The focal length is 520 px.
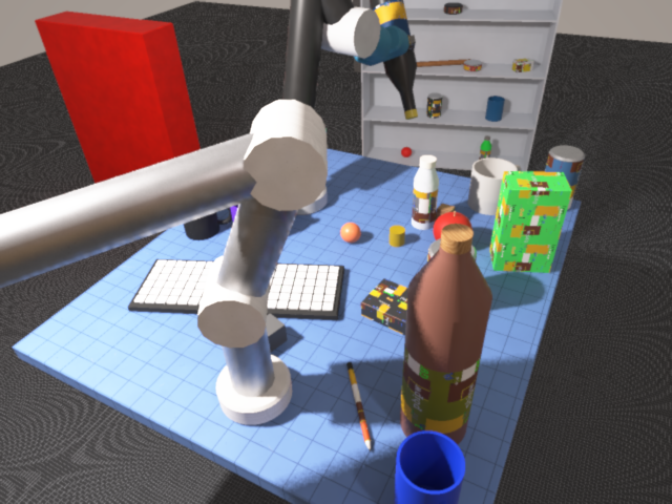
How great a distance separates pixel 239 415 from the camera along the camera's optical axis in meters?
0.681

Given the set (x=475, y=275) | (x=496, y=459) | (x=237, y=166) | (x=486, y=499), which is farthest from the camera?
(x=496, y=459)

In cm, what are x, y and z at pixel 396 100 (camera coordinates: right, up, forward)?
(32.4, 81.3, 276.3)

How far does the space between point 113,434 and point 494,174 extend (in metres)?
1.305

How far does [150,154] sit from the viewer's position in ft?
7.817

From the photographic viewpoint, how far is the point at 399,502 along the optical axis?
0.548 meters

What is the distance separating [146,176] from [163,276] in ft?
1.655

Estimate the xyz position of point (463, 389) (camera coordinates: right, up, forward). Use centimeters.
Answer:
(14.5, -15.5, 58.4)

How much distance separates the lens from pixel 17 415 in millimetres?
1609

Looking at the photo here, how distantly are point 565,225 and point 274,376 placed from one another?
669 millimetres

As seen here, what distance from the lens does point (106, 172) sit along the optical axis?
2.634 m

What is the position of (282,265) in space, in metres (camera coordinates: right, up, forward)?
(-0.096, -0.024, 0.938)

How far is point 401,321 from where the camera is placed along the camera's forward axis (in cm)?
79.9

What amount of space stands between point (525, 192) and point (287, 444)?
0.527 m

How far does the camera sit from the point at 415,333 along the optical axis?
21.72 inches

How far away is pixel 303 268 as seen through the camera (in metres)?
0.929

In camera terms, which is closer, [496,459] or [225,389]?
[496,459]

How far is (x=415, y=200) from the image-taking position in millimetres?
1008

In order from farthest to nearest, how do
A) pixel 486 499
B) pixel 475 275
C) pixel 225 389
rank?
pixel 225 389, pixel 486 499, pixel 475 275

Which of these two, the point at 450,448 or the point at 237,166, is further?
the point at 450,448

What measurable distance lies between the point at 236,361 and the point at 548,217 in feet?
1.806

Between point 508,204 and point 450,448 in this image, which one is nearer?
point 450,448

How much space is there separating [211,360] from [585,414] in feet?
4.049
